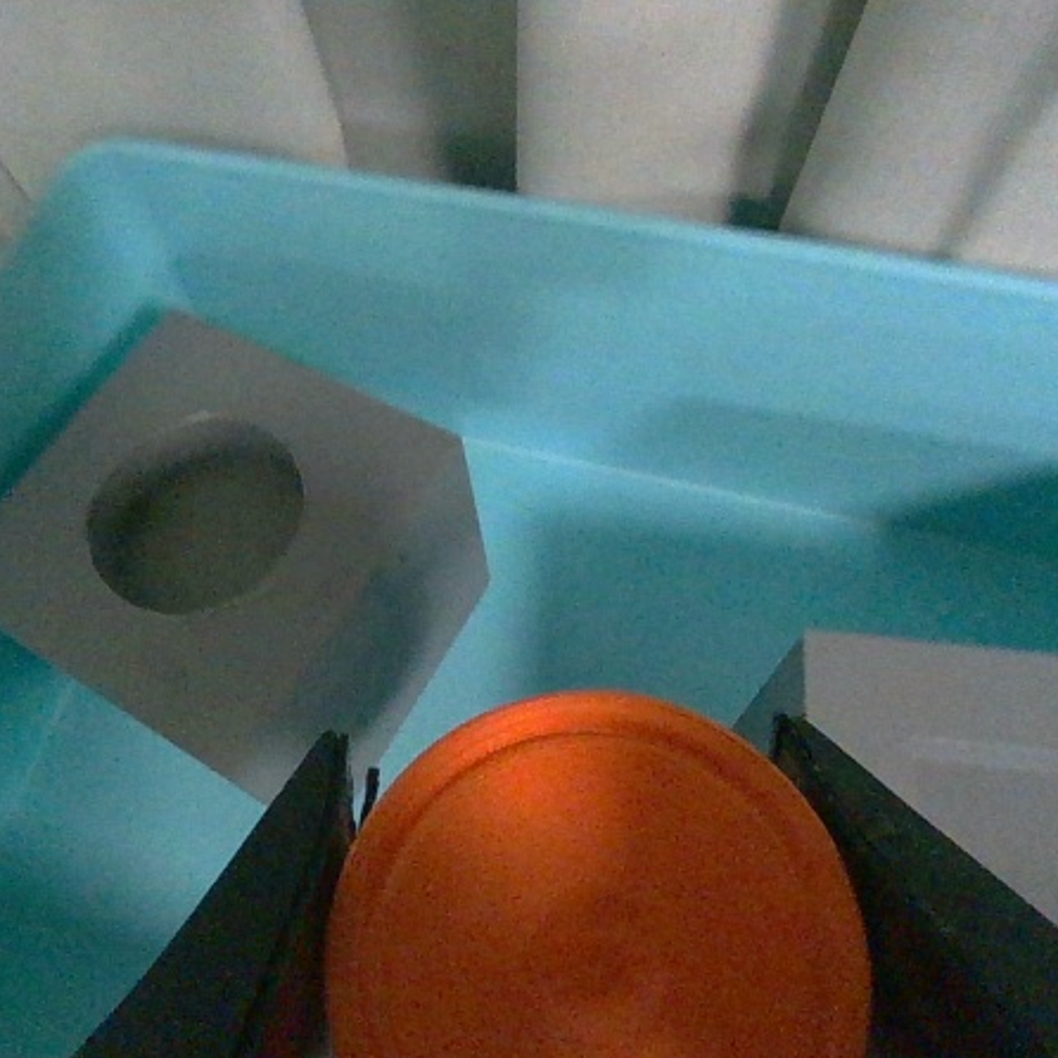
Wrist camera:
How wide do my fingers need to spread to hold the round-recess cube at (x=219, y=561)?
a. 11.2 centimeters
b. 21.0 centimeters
a. 11.2 centimeters
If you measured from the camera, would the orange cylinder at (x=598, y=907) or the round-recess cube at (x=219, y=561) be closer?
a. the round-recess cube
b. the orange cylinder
b. the orange cylinder
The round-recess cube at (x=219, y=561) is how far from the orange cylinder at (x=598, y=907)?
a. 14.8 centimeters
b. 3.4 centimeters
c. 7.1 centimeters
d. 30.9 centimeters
a. 14.8 centimeters
